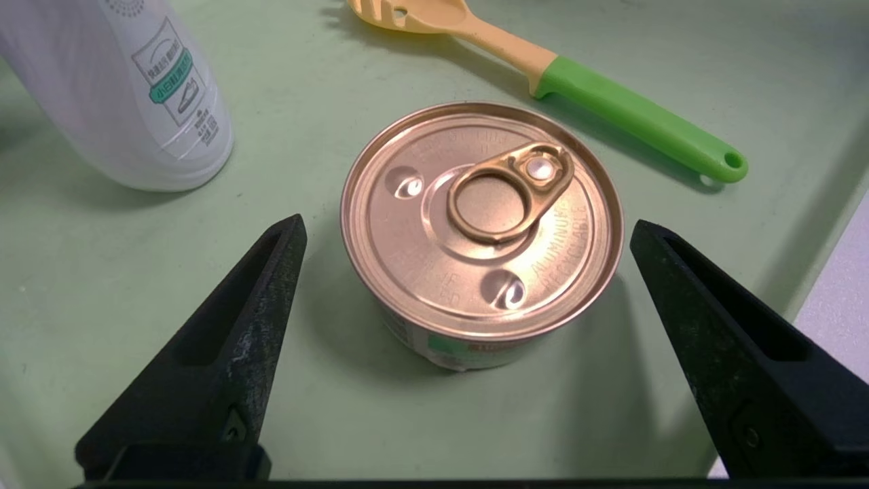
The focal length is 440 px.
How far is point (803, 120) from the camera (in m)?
0.17
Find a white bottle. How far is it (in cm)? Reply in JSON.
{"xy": [104, 55], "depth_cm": 10.3}
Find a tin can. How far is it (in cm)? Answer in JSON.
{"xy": [484, 226], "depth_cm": 10.4}
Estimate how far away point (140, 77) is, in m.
0.11
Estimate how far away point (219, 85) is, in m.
0.17
